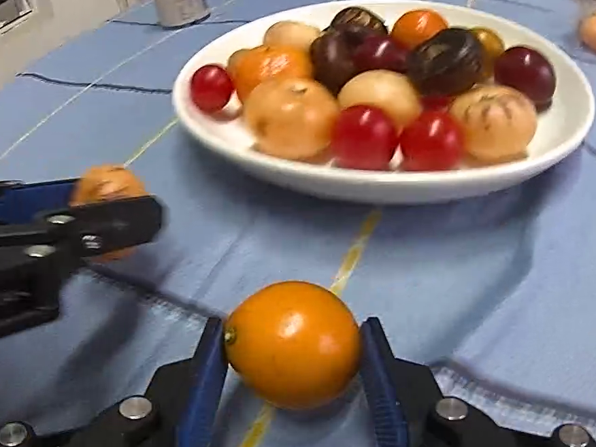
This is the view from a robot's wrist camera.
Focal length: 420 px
Estimate depth: the smooth orange fruit @ <292, 343>.
a. 202 millimetres
b. 106 millimetres
c. 55 millimetres
b. 106 millimetres
Measure the width of the smooth orange fruit @ <292, 343> from the image.
a. 18 millimetres
b. 35 millimetres
b. 35 millimetres
